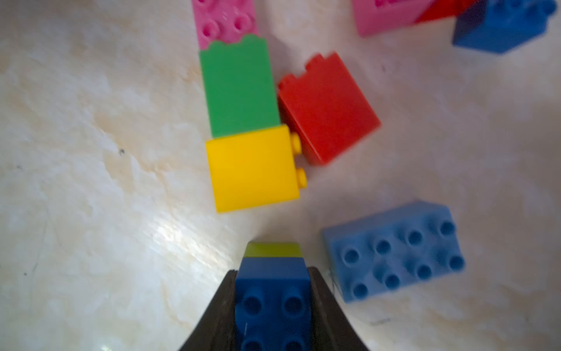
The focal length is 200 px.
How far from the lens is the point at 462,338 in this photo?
0.120 meters

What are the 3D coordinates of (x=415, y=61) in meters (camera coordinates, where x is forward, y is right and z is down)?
(0.119, 0.087, -0.061)

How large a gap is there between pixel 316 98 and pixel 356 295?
0.092 meters

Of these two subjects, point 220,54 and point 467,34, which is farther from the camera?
point 467,34

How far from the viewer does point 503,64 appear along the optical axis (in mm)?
119

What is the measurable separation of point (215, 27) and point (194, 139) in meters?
0.058

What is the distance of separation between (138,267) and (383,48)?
0.643 feet

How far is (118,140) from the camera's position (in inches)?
4.78

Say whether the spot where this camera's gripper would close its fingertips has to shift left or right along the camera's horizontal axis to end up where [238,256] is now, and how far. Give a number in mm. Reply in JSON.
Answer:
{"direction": "left", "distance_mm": 22}

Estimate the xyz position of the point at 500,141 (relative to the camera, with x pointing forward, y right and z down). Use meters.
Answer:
(0.119, 0.138, -0.015)

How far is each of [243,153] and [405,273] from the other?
0.099m

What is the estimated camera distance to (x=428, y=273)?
0.322 ft

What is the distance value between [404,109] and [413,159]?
2.9cm

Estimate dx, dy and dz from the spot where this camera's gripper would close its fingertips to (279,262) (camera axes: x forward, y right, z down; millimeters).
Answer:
(1, 2, -8)

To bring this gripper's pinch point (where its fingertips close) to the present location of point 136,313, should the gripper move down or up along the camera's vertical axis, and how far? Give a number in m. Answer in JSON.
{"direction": "down", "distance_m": 0.033}

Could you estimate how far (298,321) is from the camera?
7.8 cm

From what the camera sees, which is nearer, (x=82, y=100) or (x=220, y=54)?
(x=220, y=54)

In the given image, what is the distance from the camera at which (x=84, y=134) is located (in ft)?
0.399

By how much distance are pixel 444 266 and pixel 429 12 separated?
0.130m

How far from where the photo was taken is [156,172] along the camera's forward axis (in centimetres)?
12.1

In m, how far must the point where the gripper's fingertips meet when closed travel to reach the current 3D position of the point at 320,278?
0.023

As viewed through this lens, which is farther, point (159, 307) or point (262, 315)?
point (159, 307)

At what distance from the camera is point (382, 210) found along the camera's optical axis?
12.0cm

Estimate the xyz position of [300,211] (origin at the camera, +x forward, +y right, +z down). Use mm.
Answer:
(121, 17, 24)

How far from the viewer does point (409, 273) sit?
100mm
